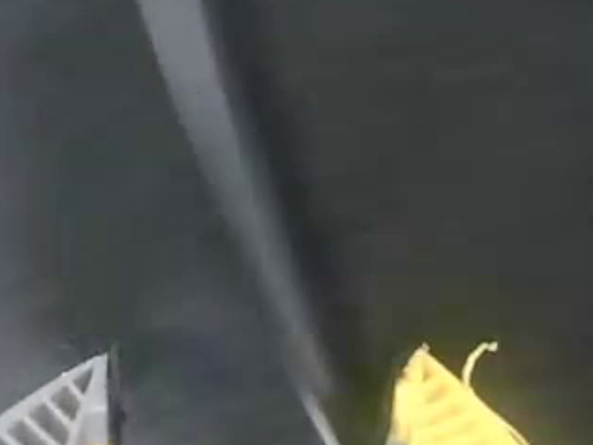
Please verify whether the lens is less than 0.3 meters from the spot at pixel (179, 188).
Yes
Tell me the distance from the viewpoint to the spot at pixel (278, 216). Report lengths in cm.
Looks like 12.3 centimeters.
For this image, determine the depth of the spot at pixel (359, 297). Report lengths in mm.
Estimated at 126 millimeters.
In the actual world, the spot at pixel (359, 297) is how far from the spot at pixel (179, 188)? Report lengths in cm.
About 3.1 centimeters.
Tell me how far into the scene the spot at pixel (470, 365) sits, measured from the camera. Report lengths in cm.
Depth: 12.9 centimeters.
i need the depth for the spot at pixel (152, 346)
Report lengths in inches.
Estimated at 5.0 inches.
